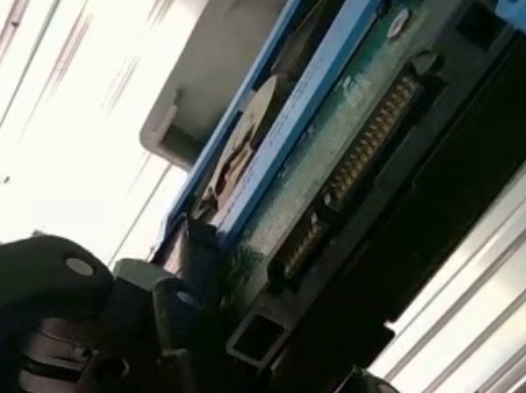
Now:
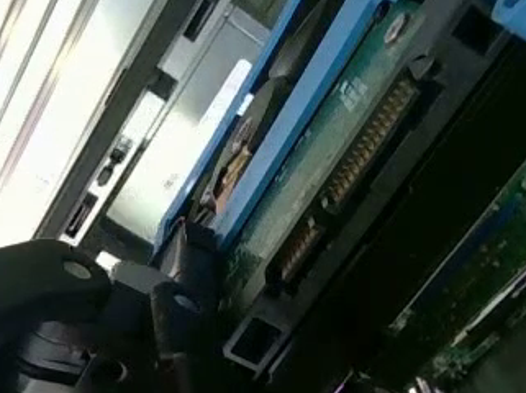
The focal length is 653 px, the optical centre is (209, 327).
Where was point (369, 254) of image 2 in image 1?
moved
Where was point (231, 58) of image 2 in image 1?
out of view
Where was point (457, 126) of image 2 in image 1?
moved
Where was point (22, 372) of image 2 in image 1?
on the gripper
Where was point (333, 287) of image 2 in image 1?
moved
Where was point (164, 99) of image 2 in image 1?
out of view
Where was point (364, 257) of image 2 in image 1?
moved
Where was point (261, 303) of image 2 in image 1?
moved
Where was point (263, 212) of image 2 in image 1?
moved
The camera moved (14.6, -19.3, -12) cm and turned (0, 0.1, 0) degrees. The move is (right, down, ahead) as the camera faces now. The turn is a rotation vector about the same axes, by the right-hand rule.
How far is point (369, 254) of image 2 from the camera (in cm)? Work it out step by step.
Same point in image 1: it moved, so can't triangulate
Depth ~ 12.0 cm
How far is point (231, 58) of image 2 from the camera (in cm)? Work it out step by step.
Same point in image 1: out of view, so can't triangulate
Depth ~ 29.3 cm
